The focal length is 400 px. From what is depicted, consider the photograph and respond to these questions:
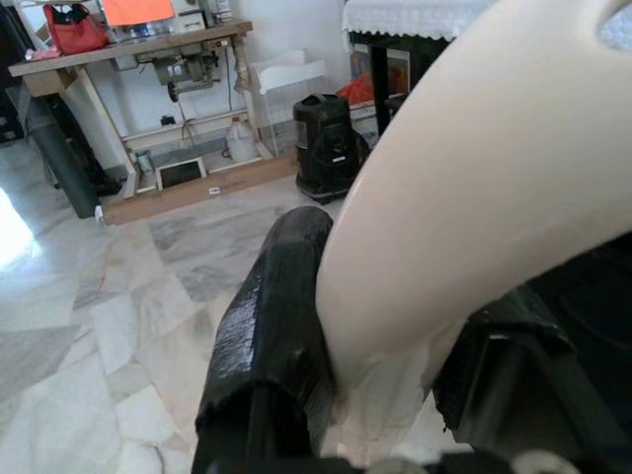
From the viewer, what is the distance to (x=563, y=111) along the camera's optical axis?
0.189ft

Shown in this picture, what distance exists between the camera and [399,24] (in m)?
1.294

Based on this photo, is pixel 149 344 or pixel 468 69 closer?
pixel 468 69

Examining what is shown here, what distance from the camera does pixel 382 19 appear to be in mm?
1365

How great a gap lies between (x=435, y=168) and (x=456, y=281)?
2.3cm

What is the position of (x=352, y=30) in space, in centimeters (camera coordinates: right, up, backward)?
(13.7, 77.8, -154.7)

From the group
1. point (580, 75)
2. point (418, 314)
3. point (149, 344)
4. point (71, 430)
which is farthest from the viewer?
point (149, 344)

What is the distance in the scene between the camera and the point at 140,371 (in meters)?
1.116

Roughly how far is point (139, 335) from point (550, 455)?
4.372 feet

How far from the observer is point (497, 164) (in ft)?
0.211

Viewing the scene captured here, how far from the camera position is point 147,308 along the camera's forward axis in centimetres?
133.3

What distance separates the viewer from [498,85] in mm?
62

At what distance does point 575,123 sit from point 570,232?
0.019 m

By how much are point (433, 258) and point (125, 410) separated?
1168 mm

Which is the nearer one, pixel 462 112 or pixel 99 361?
pixel 462 112

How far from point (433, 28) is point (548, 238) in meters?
1.283

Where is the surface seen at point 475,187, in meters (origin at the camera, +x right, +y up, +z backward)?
(0.027, 0.007, -0.068)

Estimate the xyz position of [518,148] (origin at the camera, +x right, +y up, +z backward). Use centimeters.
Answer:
(3.1, 1.3, -6.2)

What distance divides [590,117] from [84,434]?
4.018 feet

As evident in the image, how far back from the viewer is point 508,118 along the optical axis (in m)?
0.061

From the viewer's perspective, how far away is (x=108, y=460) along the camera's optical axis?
3.012ft

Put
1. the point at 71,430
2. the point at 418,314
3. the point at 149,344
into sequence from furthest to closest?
the point at 149,344
the point at 71,430
the point at 418,314

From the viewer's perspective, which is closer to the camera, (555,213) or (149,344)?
(555,213)
